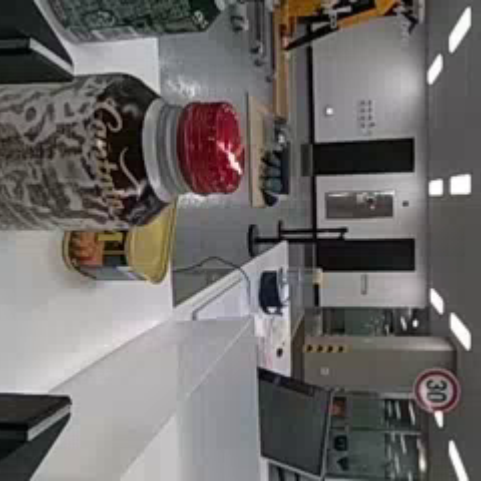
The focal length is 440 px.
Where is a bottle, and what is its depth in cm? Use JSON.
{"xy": [73, 155], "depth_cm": 15.6}
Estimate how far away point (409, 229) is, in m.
10.257
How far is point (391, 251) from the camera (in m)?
10.389
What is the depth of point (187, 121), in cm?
16.9
